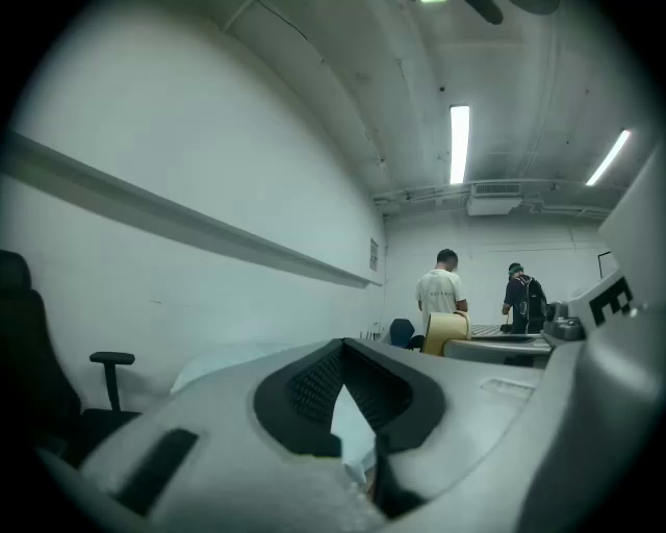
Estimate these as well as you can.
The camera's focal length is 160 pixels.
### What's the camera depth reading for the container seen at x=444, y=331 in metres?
roughly 0.15 m

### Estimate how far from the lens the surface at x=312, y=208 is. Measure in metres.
roughly 1.41 m

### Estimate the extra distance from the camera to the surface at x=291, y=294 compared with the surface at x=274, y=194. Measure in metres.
roughly 0.33 m

